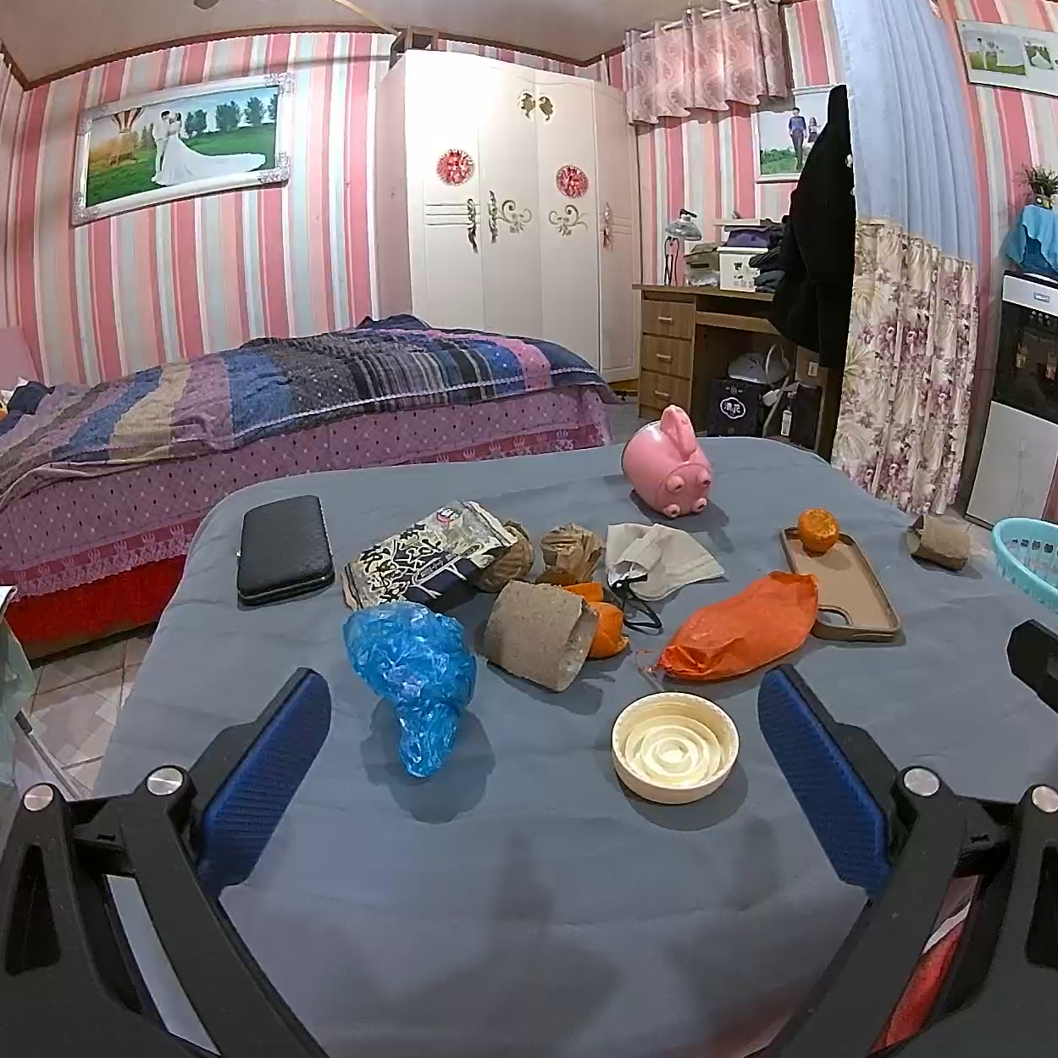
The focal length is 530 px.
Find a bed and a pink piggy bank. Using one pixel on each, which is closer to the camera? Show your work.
Bed: pixel (245, 428), depth ≈ 102.1 cm
Pink piggy bank: pixel (667, 479), depth ≈ 45.6 cm
Compare the depths: 45.6 < 102.1
Closer: pink piggy bank
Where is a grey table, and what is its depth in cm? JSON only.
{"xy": [541, 876], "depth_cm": 18.0}
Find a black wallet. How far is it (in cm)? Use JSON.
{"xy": [285, 557], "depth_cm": 38.5}
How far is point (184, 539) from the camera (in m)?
1.00
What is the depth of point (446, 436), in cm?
128.8
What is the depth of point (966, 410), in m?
1.41
